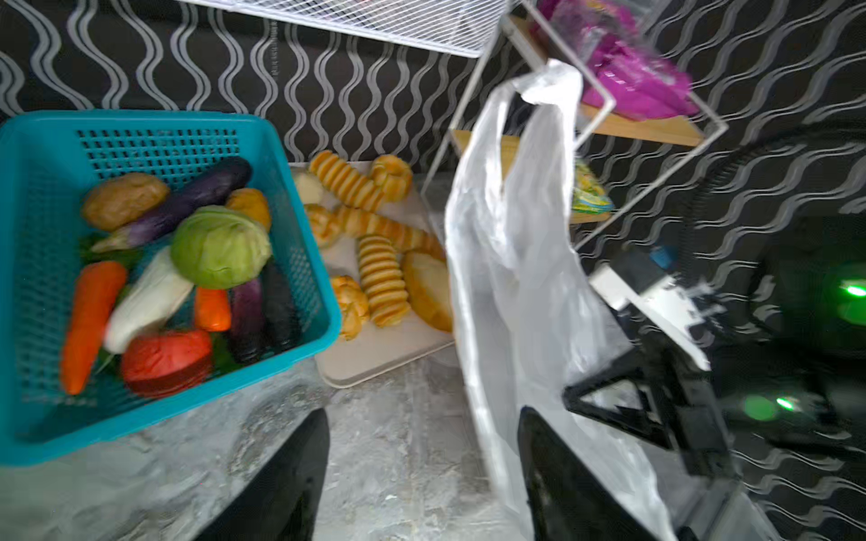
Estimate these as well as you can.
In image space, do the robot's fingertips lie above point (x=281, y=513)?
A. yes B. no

A

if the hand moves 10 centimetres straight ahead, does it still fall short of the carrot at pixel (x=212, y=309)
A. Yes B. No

A

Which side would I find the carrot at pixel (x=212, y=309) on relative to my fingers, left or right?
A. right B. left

B

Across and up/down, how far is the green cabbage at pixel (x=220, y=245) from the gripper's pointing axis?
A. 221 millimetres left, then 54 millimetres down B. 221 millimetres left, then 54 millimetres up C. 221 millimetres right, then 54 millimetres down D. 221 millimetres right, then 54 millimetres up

A

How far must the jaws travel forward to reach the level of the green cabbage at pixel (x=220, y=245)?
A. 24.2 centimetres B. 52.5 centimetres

A

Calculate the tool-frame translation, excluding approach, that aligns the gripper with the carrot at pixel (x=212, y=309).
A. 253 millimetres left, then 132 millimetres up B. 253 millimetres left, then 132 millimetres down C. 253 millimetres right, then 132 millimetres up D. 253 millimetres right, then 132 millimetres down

B

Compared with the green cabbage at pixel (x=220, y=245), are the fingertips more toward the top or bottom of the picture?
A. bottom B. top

A

